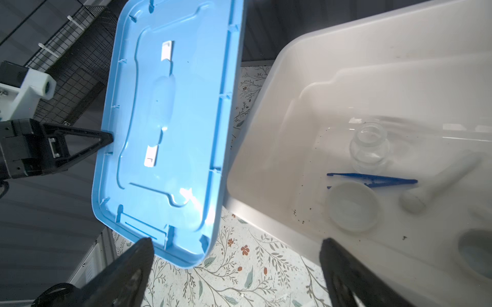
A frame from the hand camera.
Looking at the front of a transparency of this image, is the white pestle on the right or left of the blue lid? -> Right
If the gripper shifted slightly right, as seen from its camera, would its distance to the white pestle become smaller or larger? -> Smaller
In OpenGL-style texture coordinates with v = 0 at the bottom of the image, which has the greater v, the white pestle or the blue lid? -> The blue lid
